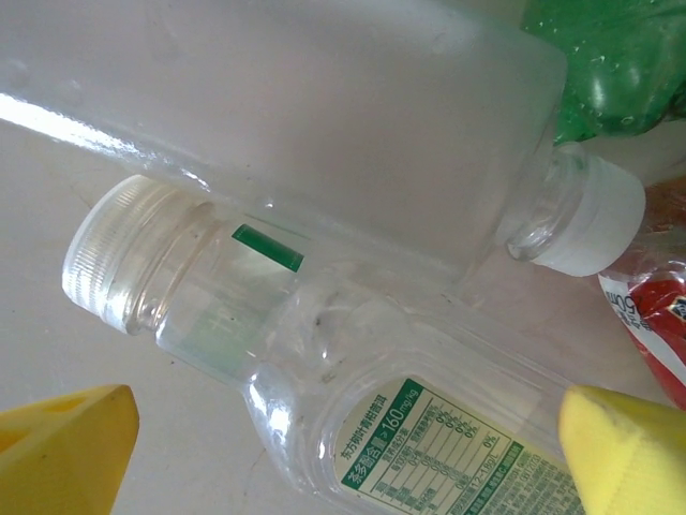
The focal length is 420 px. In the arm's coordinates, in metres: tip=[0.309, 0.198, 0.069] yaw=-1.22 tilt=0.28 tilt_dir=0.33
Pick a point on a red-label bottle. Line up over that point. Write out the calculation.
Red-label bottle: at (656, 311)
Going straight down, the gripper lands at: (347, 408)
Gap right in the picture ≈ 0.074 m
Gap up in the picture ≈ 0.019 m
Picture right, in the arm's axes = (cos(yaw), sin(yaw)) = (cos(-1.22), sin(-1.22)) = (0.344, -0.939)
Picture up, in the arm's axes = (-sin(yaw), cos(yaw)) = (0.939, 0.344)
Move = gap right * picture right + gap up * picture up = 0.074 * (0.344, -0.939) + 0.019 * (0.939, 0.344) = (0.043, -0.063) m
New position = tip + move = (0.309, 0.198) + (0.043, -0.063) = (0.352, 0.135) m
Length of the move = sqrt(0.043^2 + (-0.063)^2) = 0.076 m
Lined up before moving (within 0.02 m)? 0.076 >= 0.02, so no
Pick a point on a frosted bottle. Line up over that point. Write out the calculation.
Frosted bottle: at (322, 118)
Going straight down, the gripper lands at: (347, 408)
Gap right in the picture ≈ -0.005 m
Gap up in the picture ≈ 0.062 m
Picture right, in the arm's axes = (cos(yaw), sin(yaw)) = (cos(-1.22), sin(-1.22)) = (0.344, -0.939)
Picture up, in the arm's axes = (-sin(yaw), cos(yaw)) = (0.939, 0.344)
Move = gap right * picture right + gap up * picture up = -0.005 * (0.344, -0.939) + 0.062 * (0.939, 0.344) = (0.056, 0.026) m
New position = tip + move = (0.309, 0.198) + (0.056, 0.026) = (0.365, 0.224) m
Length of the move = sqrt(0.056^2 + 0.026^2) = 0.062 m
Lined up before moving (within 0.02 m)? 0.062 >= 0.02, so no
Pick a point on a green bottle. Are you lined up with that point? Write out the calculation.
Green bottle: at (611, 59)
Going straight down, the gripper lands at: (347, 408)
Gap right in the picture ≈ 0.055 m
Gap up in the picture ≈ 0.075 m
Picture right, in the arm's axes = (cos(yaw), sin(yaw)) = (cos(-1.22), sin(-1.22)) = (0.344, -0.939)
Picture up, in the arm's axes = (-sin(yaw), cos(yaw)) = (0.939, 0.344)
Move = gap right * picture right + gap up * picture up = 0.055 * (0.344, -0.939) + 0.075 * (0.939, 0.344) = (0.089, -0.026) m
New position = tip + move = (0.309, 0.198) + (0.089, -0.026) = (0.398, 0.172) m
Length of the move = sqrt(0.089^2 + (-0.026)^2) = 0.093 m
Lined up (within 0.02 m)? 0.093 >= 0.02, so no
